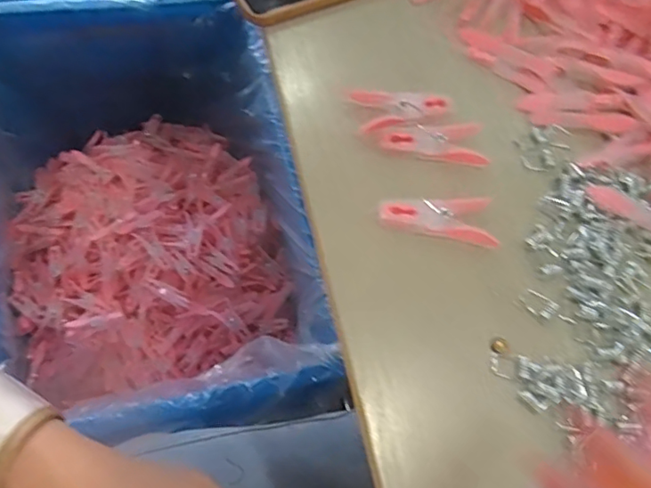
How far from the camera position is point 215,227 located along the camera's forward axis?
0.864 metres

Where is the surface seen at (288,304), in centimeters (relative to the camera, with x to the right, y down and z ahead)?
(-6.0, 9.9, 87.3)

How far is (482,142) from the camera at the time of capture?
1.284 ft

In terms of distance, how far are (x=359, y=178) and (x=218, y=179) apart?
1.940 ft

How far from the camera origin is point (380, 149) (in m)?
0.376

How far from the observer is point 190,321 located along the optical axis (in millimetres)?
801

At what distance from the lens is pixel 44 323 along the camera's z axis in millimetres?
797

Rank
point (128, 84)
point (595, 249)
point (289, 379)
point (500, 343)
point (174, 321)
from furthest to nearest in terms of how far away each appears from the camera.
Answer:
point (128, 84) → point (174, 321) → point (289, 379) → point (595, 249) → point (500, 343)

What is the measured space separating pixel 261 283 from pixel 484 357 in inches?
22.73

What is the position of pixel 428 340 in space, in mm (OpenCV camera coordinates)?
(65, 61, 333)

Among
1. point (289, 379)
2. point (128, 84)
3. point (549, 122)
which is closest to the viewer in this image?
point (549, 122)

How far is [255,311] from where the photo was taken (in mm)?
839

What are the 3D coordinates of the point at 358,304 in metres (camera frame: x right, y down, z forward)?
(0.021, 0.038, 0.335)

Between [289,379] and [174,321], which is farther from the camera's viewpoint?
[174,321]

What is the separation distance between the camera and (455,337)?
0.332m

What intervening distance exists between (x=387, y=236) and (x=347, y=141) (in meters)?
0.075

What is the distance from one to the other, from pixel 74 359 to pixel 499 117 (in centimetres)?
70.8

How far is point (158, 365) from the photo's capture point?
0.820 metres

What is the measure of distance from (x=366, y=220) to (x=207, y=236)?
0.540 m

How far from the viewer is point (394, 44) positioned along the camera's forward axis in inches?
16.70

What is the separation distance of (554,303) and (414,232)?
0.101 meters

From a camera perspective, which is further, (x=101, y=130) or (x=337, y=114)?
(x=101, y=130)

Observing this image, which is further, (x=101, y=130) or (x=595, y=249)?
(x=101, y=130)
